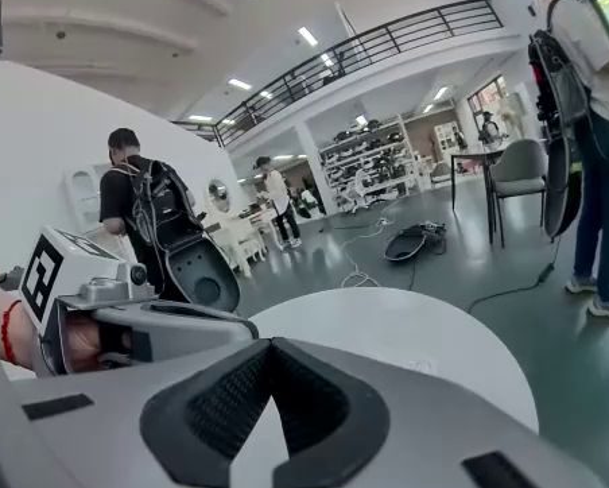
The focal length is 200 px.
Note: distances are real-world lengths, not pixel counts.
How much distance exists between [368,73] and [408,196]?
2.68m

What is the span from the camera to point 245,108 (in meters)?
4.71

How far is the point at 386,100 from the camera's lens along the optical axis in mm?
4129

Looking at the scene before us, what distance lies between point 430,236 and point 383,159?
3.04m

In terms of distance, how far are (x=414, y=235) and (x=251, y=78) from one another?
5.19 m

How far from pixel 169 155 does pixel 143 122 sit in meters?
0.60

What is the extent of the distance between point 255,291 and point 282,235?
1.37m

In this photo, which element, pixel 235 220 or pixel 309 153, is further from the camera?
pixel 309 153

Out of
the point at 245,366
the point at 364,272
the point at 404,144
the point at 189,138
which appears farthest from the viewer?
the point at 404,144

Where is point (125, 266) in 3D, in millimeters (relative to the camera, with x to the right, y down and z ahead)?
(-153, 21, 136)

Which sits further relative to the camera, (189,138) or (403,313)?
(189,138)

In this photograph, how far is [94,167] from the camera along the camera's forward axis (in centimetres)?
132.5

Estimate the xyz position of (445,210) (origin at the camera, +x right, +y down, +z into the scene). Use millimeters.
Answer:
(1961, -440, 2590)

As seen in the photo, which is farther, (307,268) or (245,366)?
(307,268)

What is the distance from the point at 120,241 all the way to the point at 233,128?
4.71 meters

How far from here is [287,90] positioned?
13.702 feet

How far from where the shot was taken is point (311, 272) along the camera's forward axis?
2.27 metres

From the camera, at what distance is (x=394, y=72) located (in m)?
3.26

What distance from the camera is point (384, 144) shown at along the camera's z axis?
13.717 ft

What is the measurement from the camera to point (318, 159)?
455.8cm

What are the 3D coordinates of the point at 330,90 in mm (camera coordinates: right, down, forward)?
(656, -3251, 3770)

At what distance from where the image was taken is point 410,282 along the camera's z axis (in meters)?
1.49

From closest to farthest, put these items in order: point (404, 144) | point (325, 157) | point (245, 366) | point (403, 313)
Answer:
point (245, 366) < point (403, 313) < point (404, 144) < point (325, 157)
